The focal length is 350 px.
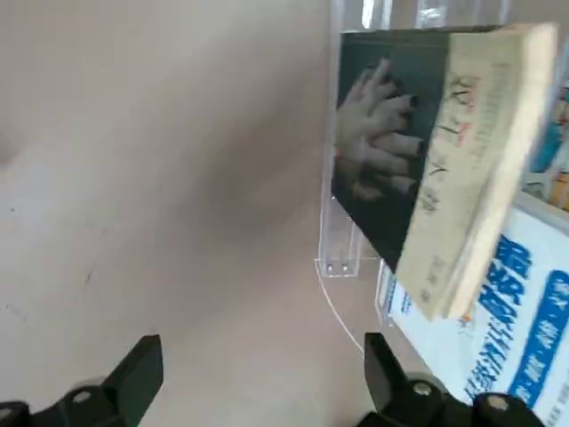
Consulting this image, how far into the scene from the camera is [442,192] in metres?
0.203

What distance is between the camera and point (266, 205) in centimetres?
40.2

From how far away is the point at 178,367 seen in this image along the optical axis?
52.4cm

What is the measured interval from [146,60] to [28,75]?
0.114m

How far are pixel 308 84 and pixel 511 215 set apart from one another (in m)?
0.225

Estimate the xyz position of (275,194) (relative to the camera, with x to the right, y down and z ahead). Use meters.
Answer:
(-0.012, -0.024, 0.396)

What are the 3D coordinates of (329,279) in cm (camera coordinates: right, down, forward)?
(5.8, 8.6, 45.7)

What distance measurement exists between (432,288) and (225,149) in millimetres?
249

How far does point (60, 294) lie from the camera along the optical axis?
44.9 centimetres

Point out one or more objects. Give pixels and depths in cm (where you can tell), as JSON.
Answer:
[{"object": "book", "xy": [391, 151], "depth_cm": 25.6}, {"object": "blue-and-white booklet", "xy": [498, 302], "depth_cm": 21.3}, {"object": "clear three-layer storage rack", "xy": [342, 241]}]

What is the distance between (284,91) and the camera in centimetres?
34.4

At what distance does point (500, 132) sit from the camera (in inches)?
6.31

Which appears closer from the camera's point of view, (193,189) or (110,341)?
(193,189)

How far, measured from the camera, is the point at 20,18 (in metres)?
0.305

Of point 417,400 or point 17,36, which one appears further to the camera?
point 17,36

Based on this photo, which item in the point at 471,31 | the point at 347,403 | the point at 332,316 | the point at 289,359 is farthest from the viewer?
the point at 347,403

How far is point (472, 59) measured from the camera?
17.1 centimetres

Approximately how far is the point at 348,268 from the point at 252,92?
0.247 metres
